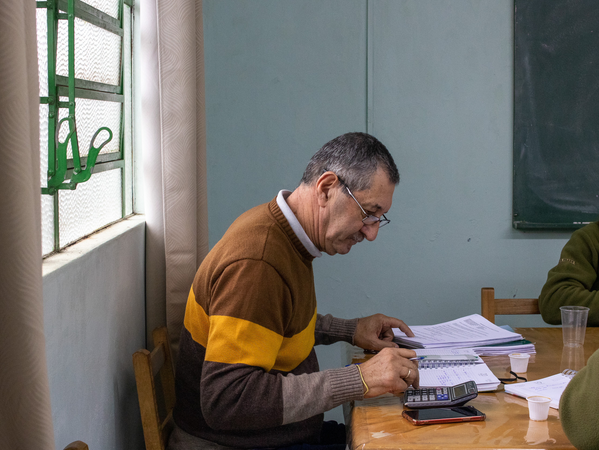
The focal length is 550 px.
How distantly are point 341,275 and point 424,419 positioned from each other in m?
1.64

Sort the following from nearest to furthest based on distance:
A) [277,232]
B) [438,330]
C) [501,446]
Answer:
1. [501,446]
2. [277,232]
3. [438,330]

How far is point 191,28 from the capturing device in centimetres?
179

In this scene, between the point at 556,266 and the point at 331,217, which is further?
the point at 556,266

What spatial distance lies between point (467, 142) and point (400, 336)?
1.40 m

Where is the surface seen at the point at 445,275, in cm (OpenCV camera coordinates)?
(71, 25, 273)

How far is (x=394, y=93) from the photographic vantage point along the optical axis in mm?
2661

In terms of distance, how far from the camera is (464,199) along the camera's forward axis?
2711 mm

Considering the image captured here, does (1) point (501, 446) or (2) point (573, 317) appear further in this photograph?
(2) point (573, 317)

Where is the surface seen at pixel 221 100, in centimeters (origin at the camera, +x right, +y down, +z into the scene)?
(-38, -60, 268)

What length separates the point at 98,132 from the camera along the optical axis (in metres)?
1.26

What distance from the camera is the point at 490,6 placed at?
2.63 m

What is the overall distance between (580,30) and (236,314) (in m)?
2.34

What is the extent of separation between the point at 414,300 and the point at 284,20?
58.8 inches

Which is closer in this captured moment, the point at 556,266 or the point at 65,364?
the point at 65,364

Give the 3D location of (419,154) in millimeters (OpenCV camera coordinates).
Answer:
(579, -339, 2689)

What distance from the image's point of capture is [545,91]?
265 centimetres

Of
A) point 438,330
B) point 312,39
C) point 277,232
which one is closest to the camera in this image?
point 277,232

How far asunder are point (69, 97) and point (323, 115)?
1577 millimetres

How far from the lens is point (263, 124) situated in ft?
8.82

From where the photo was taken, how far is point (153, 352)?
148 cm

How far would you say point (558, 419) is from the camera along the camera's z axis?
1113 millimetres

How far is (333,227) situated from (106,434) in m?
0.77
